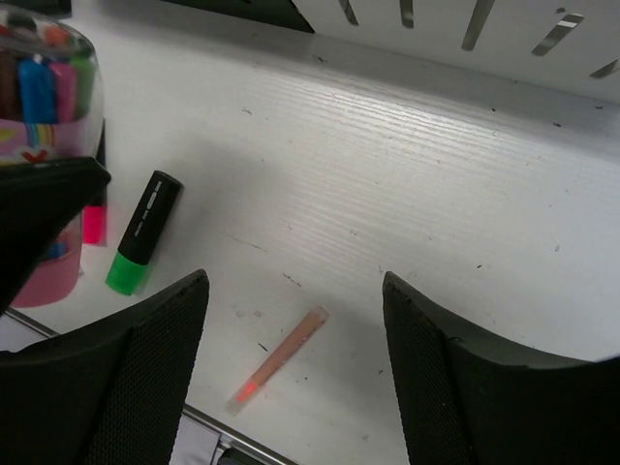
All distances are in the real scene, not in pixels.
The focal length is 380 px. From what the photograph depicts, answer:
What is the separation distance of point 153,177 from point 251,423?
0.699 feet

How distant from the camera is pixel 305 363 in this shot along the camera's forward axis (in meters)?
0.290

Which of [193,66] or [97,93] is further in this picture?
[193,66]

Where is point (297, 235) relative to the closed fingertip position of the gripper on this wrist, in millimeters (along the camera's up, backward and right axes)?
(18, -126, -3)

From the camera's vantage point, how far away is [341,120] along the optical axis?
25.5cm

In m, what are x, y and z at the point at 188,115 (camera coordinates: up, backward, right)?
(0.092, -0.285, -0.092)

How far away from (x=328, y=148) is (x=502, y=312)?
157mm

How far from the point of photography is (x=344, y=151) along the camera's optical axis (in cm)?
25.7

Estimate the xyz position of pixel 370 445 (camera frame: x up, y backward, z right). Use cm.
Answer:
(-15.7, -28.5, 4.6)

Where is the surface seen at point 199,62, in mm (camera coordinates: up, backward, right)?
(129, -276, -81)

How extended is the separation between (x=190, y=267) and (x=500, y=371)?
0.276 metres

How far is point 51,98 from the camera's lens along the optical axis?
0.125m

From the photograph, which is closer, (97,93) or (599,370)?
(599,370)

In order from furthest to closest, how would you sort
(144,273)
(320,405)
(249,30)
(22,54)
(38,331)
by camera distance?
1. (38,331)
2. (144,273)
3. (320,405)
4. (249,30)
5. (22,54)

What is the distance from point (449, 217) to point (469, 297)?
0.055 m

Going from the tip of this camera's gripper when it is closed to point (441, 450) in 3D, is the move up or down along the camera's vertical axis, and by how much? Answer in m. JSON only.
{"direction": "down", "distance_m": 0.031}

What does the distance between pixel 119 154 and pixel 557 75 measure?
30.5 cm

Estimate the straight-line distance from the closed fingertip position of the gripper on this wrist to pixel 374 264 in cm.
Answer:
12.5

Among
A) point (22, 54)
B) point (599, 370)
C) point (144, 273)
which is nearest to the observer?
point (599, 370)

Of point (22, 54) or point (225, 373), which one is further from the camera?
point (225, 373)

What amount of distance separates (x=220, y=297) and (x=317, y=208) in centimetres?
10.7

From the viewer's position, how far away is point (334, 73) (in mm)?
251

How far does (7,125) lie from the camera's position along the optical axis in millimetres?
124

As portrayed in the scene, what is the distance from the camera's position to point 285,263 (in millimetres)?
282

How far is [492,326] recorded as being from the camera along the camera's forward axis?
0.248 metres

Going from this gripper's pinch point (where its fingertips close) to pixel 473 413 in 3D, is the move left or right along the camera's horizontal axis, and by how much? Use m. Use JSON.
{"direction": "right", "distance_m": 0.036}

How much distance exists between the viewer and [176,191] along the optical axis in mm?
292
